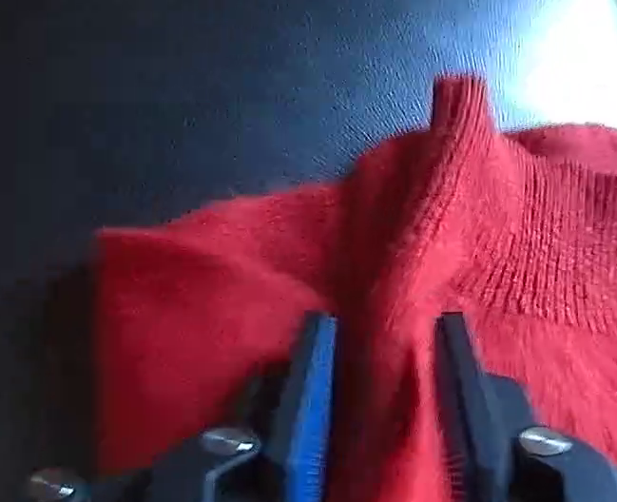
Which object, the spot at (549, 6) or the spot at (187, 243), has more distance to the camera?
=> the spot at (549, 6)
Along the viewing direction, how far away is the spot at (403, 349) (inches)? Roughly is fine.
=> 5 in
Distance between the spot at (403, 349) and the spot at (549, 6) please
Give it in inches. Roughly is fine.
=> 11 in
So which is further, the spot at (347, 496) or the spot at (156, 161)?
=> the spot at (156, 161)
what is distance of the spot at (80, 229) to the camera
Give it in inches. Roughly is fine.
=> 7 in
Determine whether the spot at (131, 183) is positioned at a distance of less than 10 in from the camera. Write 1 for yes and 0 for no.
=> 1
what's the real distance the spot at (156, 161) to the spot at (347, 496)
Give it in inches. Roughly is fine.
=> 5 in
